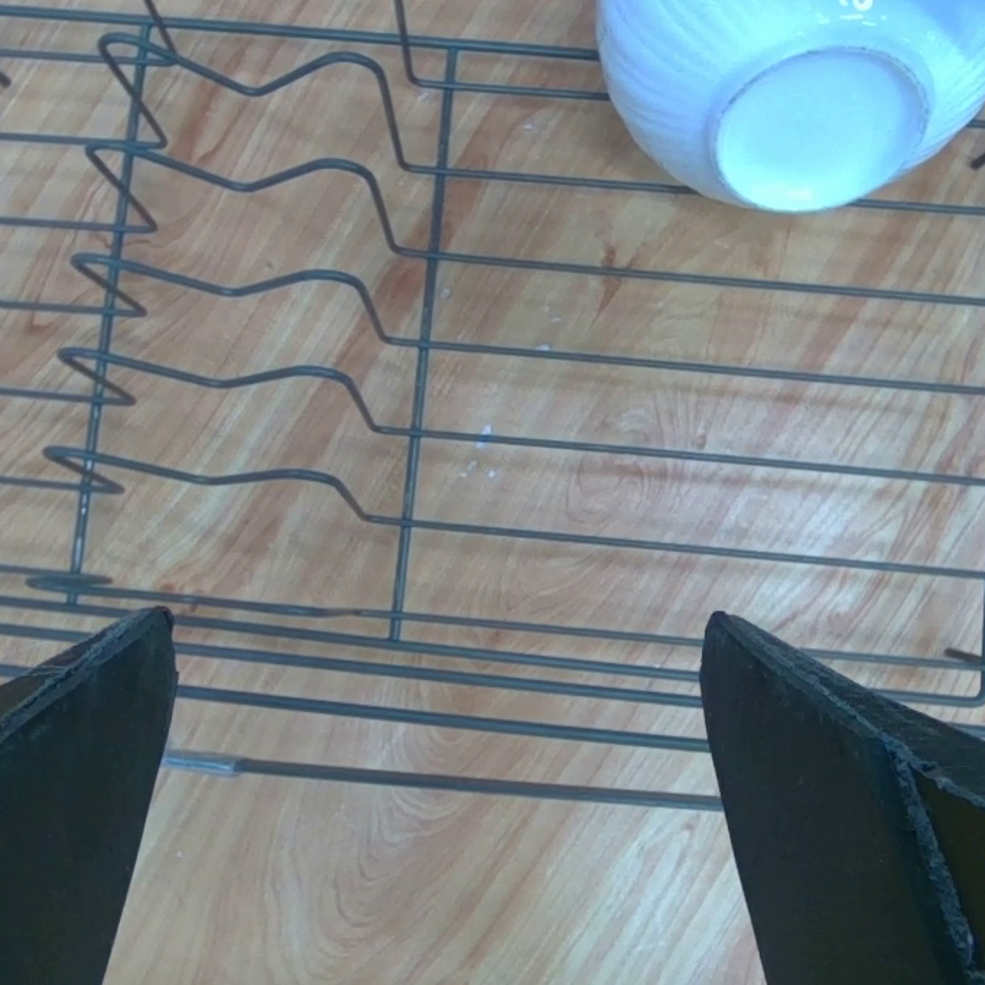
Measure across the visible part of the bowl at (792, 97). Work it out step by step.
Actual size ≈ 9.8 cm
Edges: (613, 103), (984, 103)
Size in pixels = 984 − 613 = 371 px
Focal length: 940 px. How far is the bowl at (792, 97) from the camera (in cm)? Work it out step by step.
Distance from the camera = focal length × actual size ÷ size in pixels = 940 × 9.8 ÷ 371 = 24.8 cm
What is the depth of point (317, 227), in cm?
34.3
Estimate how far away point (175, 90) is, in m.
0.35
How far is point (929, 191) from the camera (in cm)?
33.4
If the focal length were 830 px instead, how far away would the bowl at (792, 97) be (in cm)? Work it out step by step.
Distance from the camera = focal length × actual size ÷ size in pixels = 830 × 9.8 ÷ 371 = 21.9 cm
